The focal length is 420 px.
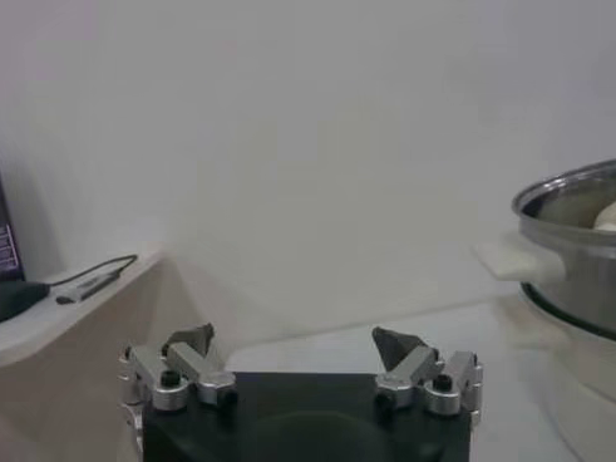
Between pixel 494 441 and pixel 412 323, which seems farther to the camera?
pixel 412 323

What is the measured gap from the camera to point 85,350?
0.760m

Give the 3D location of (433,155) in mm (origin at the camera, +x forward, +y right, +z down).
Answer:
(641, 188, -114)

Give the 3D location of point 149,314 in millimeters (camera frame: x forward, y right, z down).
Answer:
(732, -289, 152)

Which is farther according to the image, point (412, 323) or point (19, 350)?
point (412, 323)

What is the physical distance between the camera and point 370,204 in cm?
66.1

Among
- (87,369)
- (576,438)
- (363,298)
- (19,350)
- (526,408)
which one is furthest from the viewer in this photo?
(87,369)

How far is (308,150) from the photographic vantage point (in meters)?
0.657

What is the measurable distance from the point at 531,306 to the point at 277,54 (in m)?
0.498

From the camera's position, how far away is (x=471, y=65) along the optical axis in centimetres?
61.9

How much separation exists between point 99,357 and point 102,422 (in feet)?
0.461

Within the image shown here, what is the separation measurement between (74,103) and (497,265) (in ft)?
2.291

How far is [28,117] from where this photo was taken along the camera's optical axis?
2.290 feet

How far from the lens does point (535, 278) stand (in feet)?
1.015

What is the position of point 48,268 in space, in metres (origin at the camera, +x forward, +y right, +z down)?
(0.738, -0.488, 0.069)

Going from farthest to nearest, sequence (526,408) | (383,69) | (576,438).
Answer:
(383,69), (526,408), (576,438)

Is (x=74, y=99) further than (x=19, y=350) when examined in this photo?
Yes

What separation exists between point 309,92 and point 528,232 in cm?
41.0

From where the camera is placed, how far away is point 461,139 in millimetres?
635

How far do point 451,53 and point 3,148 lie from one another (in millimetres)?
776

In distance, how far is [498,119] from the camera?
627mm

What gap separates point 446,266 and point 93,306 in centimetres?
51.0

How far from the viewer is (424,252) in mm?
663
